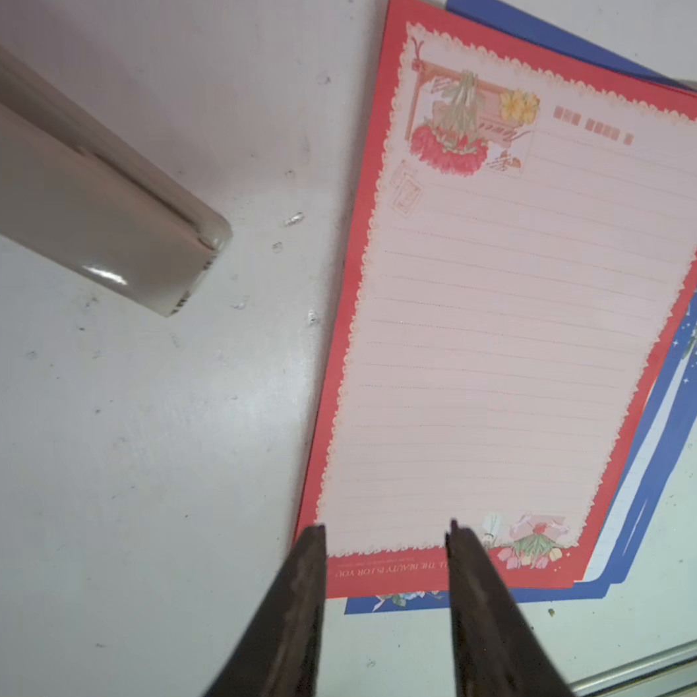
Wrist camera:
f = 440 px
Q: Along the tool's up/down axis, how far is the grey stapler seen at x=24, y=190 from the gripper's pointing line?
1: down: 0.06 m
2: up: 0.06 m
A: 2
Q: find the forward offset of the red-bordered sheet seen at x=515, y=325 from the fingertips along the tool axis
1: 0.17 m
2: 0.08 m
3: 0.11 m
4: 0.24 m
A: 3
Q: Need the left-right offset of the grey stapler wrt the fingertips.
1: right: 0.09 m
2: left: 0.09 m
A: 2
